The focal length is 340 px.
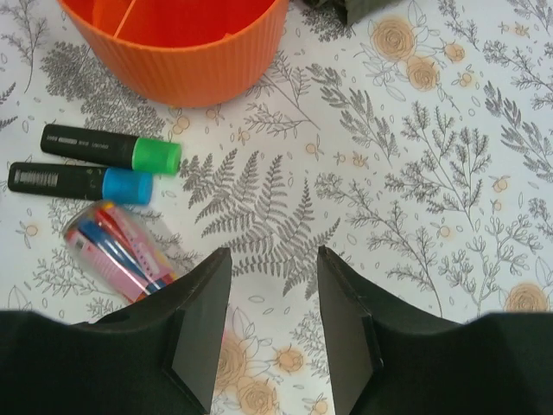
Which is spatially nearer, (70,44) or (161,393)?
(161,393)

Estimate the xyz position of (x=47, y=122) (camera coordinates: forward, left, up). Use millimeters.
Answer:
(272, 187, 72)

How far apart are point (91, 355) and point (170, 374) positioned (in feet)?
0.083

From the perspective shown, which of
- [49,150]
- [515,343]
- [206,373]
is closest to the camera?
[515,343]

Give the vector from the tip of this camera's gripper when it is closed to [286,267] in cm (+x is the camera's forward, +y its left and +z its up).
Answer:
(12.8, -0.9, -2.7)

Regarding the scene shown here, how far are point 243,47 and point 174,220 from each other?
14.2 cm

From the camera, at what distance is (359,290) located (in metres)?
0.094

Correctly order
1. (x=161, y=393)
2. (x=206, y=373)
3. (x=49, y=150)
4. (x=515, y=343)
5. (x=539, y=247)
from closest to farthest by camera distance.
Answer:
(x=515, y=343), (x=161, y=393), (x=206, y=373), (x=49, y=150), (x=539, y=247)

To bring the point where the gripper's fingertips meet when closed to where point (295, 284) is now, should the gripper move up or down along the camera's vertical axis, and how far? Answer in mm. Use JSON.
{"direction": "down", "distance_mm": 40}

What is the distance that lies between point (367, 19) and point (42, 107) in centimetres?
28.7

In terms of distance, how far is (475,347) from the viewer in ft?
0.119

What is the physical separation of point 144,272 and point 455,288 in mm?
250

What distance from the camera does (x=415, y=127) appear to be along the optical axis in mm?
297

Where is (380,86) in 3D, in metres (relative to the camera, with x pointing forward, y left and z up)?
(0.298, -0.091, 0.110)

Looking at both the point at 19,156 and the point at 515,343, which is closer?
the point at 515,343

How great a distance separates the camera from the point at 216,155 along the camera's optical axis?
28.1 cm

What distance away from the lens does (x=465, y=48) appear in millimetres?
307

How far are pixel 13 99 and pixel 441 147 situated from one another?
36.1 centimetres

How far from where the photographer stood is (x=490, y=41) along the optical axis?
1.016 feet

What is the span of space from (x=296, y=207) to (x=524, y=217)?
0.669 feet

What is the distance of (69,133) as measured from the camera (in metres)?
0.260

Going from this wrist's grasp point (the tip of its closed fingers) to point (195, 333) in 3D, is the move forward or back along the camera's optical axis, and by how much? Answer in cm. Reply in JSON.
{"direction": "back", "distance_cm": 6.4}

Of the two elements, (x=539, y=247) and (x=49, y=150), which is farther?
(x=539, y=247)

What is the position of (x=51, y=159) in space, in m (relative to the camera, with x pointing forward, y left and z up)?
(0.270, 0.181, 0.042)

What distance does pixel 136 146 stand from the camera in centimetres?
26.0

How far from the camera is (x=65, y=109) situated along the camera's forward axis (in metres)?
0.274

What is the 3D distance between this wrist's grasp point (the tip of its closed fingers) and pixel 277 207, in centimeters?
13.4
